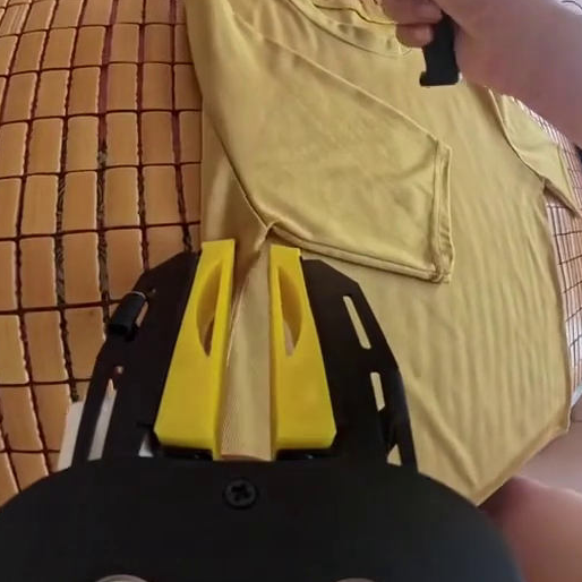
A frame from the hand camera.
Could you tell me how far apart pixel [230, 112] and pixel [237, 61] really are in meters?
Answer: 0.047 m.
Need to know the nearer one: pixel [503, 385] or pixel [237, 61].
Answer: Pixel [237, 61].
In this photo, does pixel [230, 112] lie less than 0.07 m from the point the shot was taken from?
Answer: No.
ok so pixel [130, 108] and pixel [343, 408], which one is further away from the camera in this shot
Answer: Pixel [130, 108].
